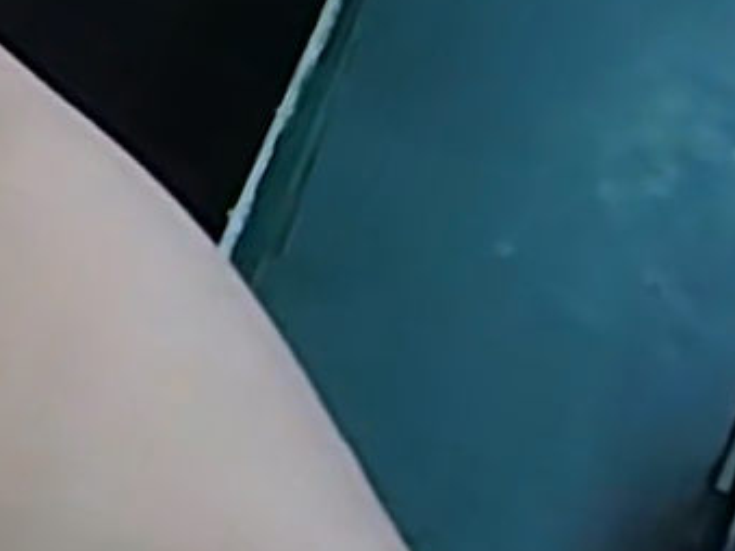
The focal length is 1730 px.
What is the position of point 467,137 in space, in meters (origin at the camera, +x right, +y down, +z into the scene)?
(0.021, -0.029, 0.361)

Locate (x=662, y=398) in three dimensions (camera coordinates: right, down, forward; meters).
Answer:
(0.055, 0.023, 0.324)

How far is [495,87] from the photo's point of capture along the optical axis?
37.2 centimetres

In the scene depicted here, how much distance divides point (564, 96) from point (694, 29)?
0.043m

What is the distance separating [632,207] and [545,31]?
53 mm

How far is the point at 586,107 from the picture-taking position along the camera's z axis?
0.371 metres

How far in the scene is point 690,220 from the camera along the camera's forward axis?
13.96 inches

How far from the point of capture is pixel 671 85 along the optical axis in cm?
38.0

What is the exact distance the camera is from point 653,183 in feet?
1.179

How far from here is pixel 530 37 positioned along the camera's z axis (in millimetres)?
383

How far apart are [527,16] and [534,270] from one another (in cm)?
7.5

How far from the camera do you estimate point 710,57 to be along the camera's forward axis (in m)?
0.387

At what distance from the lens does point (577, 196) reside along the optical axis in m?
0.352

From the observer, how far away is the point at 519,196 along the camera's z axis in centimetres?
35.0

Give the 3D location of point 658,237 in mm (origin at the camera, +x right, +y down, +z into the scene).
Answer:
(59, -8, 349)

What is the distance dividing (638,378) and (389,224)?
5.7cm

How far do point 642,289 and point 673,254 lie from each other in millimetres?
12
